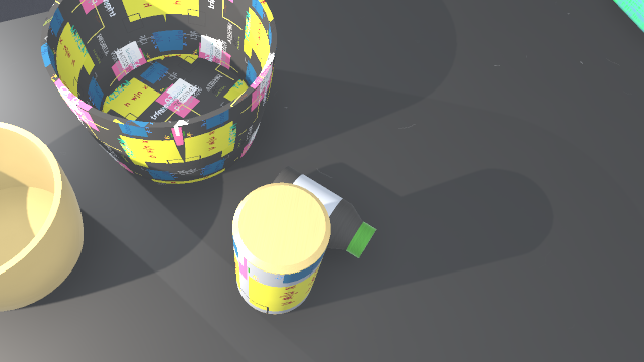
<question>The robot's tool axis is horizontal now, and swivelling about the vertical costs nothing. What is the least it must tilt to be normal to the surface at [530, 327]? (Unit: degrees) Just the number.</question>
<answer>90</answer>
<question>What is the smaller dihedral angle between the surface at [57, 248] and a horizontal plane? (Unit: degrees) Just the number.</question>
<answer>87</answer>
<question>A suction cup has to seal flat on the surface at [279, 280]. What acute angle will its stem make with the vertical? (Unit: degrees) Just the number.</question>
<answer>90</answer>
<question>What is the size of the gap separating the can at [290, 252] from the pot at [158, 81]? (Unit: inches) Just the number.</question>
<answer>2.7</answer>
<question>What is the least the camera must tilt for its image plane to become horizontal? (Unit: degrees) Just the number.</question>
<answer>28</answer>
